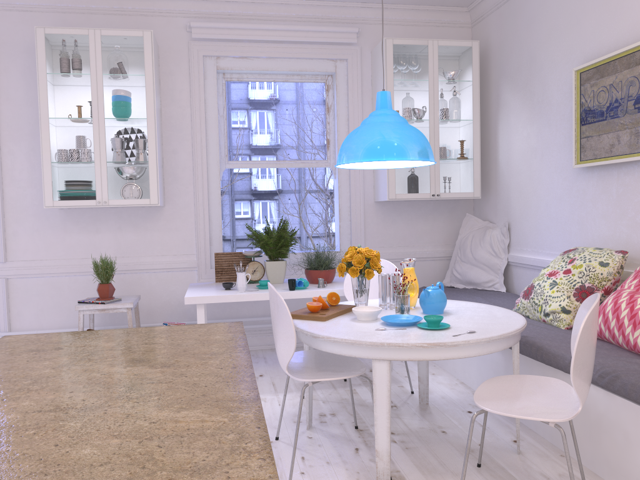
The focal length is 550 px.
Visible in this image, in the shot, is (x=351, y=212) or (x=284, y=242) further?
(x=351, y=212)

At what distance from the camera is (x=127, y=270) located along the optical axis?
4548 millimetres

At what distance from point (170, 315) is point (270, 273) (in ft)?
3.48

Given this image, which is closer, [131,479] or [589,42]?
[131,479]

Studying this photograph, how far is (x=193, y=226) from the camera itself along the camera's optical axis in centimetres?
464

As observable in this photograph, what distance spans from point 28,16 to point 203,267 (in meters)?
2.39

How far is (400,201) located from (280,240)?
1.30 meters

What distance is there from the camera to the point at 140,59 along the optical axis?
413 centimetres

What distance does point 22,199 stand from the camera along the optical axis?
14.4 feet

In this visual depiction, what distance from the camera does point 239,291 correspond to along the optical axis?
3855 mm

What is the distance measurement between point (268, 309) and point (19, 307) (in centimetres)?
199

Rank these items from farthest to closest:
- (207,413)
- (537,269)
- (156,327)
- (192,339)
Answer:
(537,269) → (156,327) → (192,339) → (207,413)

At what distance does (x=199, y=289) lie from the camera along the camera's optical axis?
4.00m

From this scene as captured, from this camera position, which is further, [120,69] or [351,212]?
[351,212]

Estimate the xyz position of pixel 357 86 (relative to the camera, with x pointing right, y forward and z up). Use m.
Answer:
(0.32, 4.83, 1.34)

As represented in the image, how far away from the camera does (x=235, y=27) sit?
4.51 meters

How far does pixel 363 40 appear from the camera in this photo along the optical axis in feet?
15.8

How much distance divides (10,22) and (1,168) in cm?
113

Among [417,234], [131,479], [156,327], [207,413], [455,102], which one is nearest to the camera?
[131,479]

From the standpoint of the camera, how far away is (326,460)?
8.50 feet

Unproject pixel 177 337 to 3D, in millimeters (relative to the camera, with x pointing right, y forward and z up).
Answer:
(-376, 1459, -256)

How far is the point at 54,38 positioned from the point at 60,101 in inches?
17.8

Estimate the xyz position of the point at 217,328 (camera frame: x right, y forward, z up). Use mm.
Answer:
(-287, 1557, -248)
